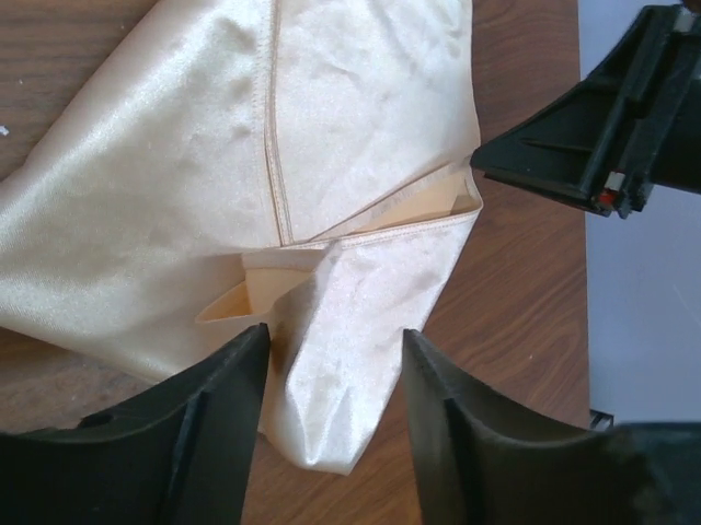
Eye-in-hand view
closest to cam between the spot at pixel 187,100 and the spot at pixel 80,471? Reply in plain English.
Between the spot at pixel 187,100 and the spot at pixel 80,471, the one more in the foreground is the spot at pixel 80,471.
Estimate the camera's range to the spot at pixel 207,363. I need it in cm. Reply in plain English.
The scene depth at the spot at pixel 207,363 is 10.5 centimetres.
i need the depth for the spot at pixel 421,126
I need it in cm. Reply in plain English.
From the lens, the spot at pixel 421,126 is about 30.5 centimetres away.
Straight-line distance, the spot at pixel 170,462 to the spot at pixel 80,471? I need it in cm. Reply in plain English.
The distance separating the spot at pixel 170,462 and the spot at pixel 80,471 is roughly 2.1 centimetres.
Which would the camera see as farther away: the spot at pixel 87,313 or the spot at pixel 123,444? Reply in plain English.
Between the spot at pixel 87,313 and the spot at pixel 123,444, the greater distance from the camera belongs to the spot at pixel 87,313.
